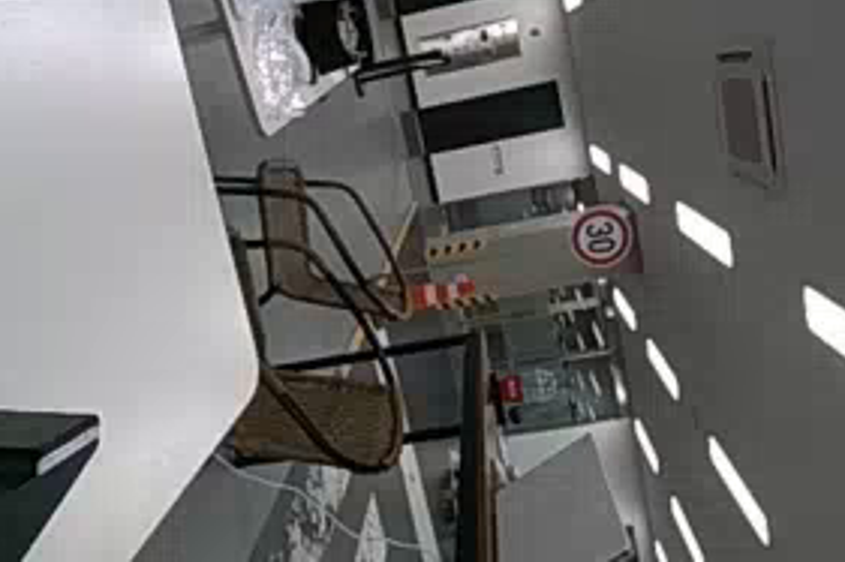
### What would you say the width of the round sign at (599, 229) is?
0.45 metres

### depth from camera for the round sign at (599, 229)
4.83 metres

